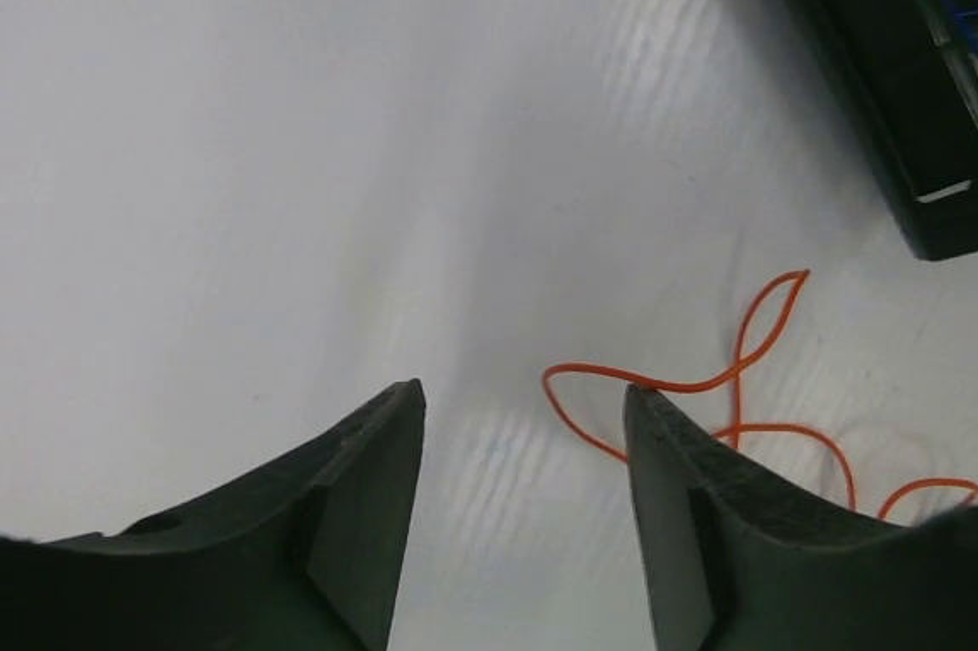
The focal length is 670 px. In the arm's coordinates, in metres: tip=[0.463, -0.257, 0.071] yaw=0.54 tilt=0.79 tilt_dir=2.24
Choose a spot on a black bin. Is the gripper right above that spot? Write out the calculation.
Black bin: pixel (954, 159)
Where the gripper would land: (555, 354)
Error right in the image ≈ 0.094 m
Error up in the image ≈ 0.051 m
Image right, in the arm's axes = (cos(yaw), sin(yaw)) = (cos(0.54), sin(0.54)) = (0.858, 0.514)
Image up, in the arm's axes = (-sin(yaw), cos(yaw)) = (-0.514, 0.858)
Move = error right · image right + error up · image up = 0.094 · (0.858, 0.514) + 0.051 · (-0.514, 0.858) = (0.054, 0.092) m
Goal = tip + move = (0.463, -0.257) + (0.054, 0.092) = (0.517, -0.165) m
Length of the move = √(0.054² + 0.092²) = 0.107 m
Lined up (within 0.02 m)? 0.107 ≥ 0.02, so no
